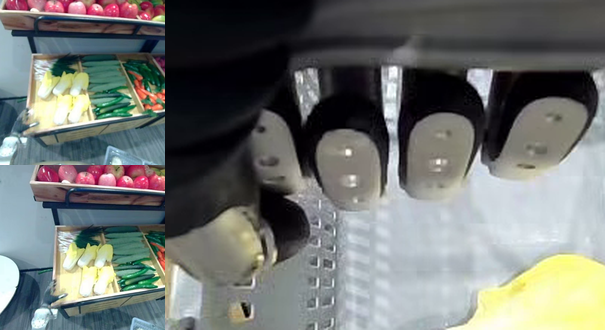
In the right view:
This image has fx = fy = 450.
**Give the depth of pixel <488, 225> relative to the camera. Use m. Roughly is fine.**
0.32 meters

**Pixel <372, 125>: less than 0.2 meters from camera?**
yes

**Can you measure pixel <477, 203> to pixel <499, 151> (m)? Roughly is fine.**
0.23 meters

**Pixel <477, 203> — depth (m)? Roughly is fine.**
0.32 meters

**need distance pixel <417, 177> to pixel <391, 203>
Use m. Roughly is fine.**
0.23 meters

**I need to know which of pixel <426, 109> and pixel <391, 203> is farther from the camera.**
pixel <391, 203>

**dist pixel <488, 225> to pixel <426, 109> (m)? Roughly is fine.**
0.25 meters

**Give the depth of pixel <417, 177> relative to the camera. Use m. Roughly is fine.**
0.10 meters

